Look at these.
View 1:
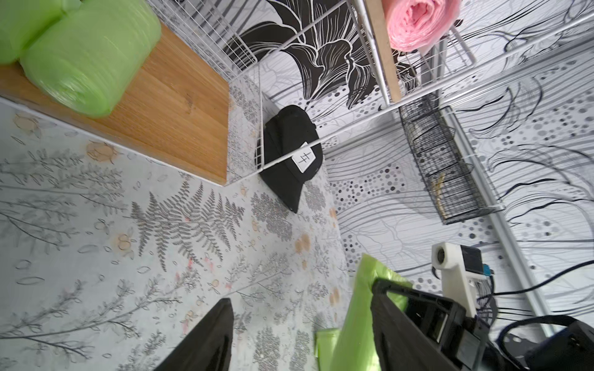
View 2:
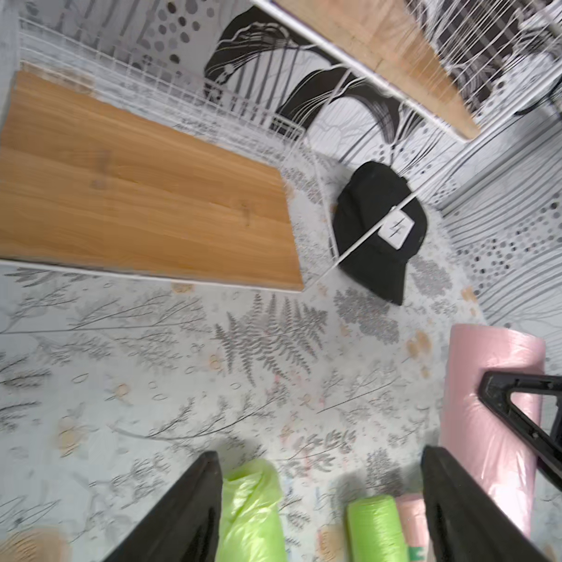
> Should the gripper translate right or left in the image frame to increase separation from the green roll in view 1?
Right
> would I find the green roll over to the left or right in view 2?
Right
